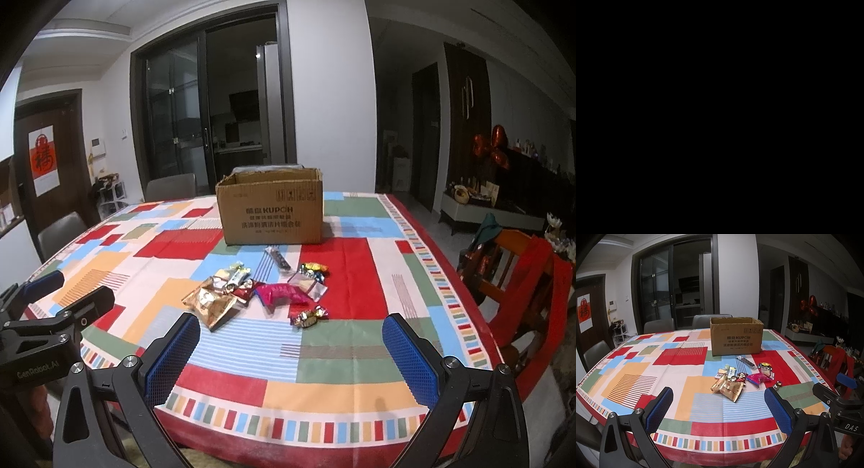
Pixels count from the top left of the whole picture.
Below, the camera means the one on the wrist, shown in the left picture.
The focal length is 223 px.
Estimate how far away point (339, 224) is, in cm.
60.9
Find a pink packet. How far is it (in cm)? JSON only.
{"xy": [284, 294], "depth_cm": 33.9}
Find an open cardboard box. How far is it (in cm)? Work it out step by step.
Position in the image: (271, 208)
Opposite edges: (218, 207), (323, 203)
Apparent size = √((323 − 218)² + (207 − 203)²) = 105 px
True size ≈ 23.4 cm
Depth = focal length × true size / apparent size = 223 × 23.4 / 105 = 49.7 cm
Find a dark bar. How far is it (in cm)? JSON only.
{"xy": [278, 257], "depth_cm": 44.5}
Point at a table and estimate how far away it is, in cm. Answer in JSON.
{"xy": [360, 346], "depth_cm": 26.9}
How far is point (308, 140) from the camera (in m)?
1.483
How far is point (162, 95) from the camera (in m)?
1.450
